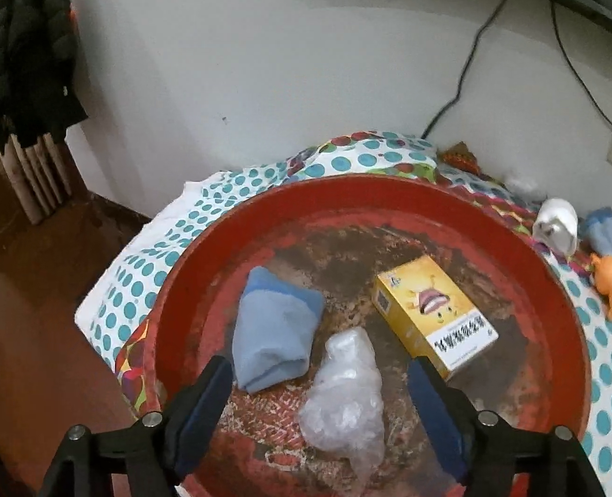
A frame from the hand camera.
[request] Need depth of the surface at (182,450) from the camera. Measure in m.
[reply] 0.06 m.
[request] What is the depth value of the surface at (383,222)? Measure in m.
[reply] 0.29 m.
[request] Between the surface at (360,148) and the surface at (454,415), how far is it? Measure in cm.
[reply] 36 cm.
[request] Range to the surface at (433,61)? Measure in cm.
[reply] 33 cm.
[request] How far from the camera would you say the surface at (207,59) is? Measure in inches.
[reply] 21 in.
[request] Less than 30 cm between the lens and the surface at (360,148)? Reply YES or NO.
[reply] NO.
